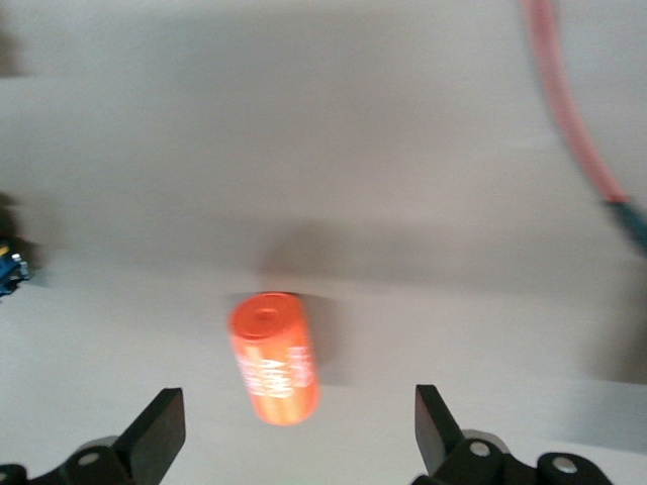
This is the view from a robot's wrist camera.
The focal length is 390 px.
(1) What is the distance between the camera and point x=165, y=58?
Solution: roughly 7.6 inches
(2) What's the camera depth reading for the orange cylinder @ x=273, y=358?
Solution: roughly 9.4 inches
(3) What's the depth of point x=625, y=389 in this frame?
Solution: roughly 10.0 inches
